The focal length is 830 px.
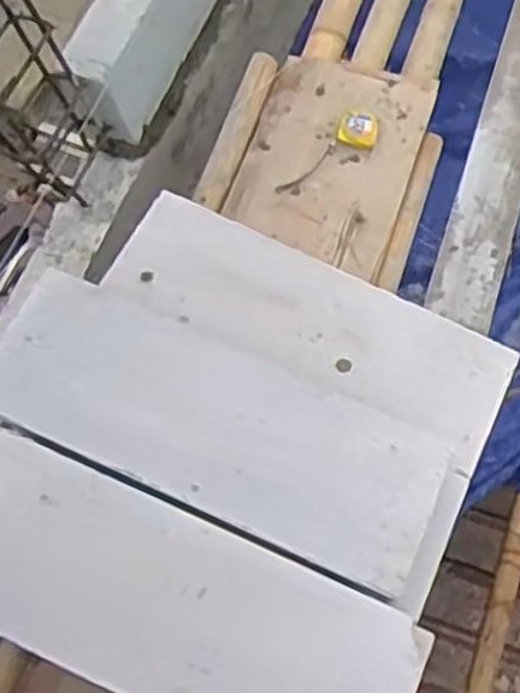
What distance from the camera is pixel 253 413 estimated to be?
107.7cm

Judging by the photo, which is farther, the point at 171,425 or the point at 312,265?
the point at 312,265

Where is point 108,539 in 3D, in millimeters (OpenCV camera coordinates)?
(-167, 214, 1046)

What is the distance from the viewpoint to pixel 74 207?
147.5cm

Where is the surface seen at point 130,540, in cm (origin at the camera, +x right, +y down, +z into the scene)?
(-14.2, 21.6, 104.3)

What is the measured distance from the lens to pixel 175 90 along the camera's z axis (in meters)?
1.547

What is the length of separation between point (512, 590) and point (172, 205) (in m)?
1.548

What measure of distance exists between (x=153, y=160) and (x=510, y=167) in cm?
64.8

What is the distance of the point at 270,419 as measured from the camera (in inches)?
42.29

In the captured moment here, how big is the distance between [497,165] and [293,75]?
0.384 metres

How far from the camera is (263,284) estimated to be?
3.947 ft

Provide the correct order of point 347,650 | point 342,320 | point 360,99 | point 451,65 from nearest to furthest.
point 347,650
point 342,320
point 360,99
point 451,65

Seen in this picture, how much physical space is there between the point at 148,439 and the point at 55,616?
20.9 cm

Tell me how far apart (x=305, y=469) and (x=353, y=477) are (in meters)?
0.059

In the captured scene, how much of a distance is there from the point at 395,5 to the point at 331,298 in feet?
2.107

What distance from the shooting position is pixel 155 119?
4.991ft

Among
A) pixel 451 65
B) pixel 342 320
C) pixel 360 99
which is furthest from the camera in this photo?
pixel 451 65

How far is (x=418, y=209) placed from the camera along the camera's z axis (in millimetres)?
1356

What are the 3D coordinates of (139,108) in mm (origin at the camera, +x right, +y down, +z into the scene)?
(-211, -424, 1476)

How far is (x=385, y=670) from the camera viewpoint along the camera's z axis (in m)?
0.984

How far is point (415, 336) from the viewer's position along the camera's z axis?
3.851 ft

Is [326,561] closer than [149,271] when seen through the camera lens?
Yes

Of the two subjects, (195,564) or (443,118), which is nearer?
(195,564)
